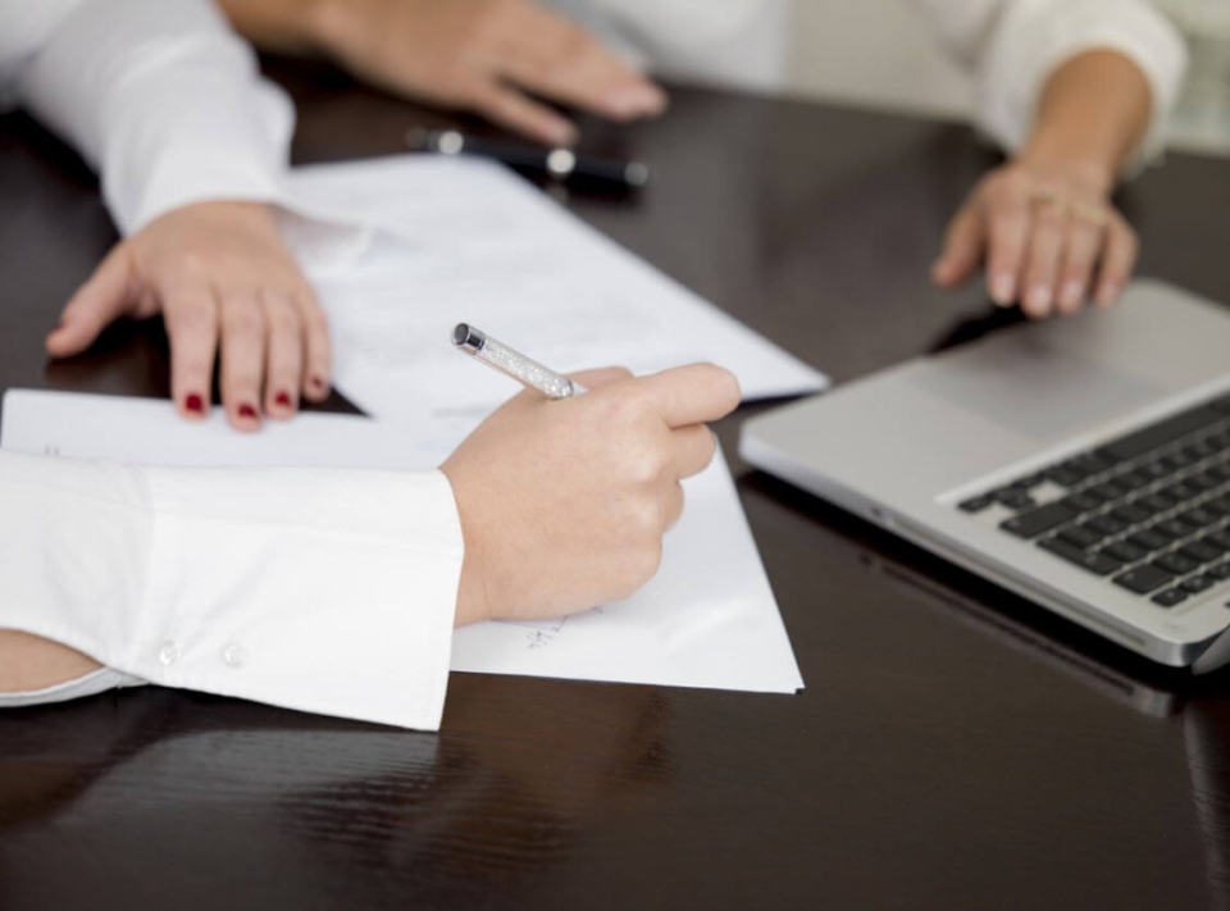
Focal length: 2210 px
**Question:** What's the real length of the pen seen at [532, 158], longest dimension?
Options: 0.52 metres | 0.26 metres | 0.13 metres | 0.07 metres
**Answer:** 0.13 metres

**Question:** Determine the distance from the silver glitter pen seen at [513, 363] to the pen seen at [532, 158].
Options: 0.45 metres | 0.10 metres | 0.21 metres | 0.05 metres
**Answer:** 0.45 metres

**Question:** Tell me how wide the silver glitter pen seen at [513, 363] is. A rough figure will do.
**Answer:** 0.01 metres.

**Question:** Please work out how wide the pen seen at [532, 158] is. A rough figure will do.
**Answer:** 0.01 metres.

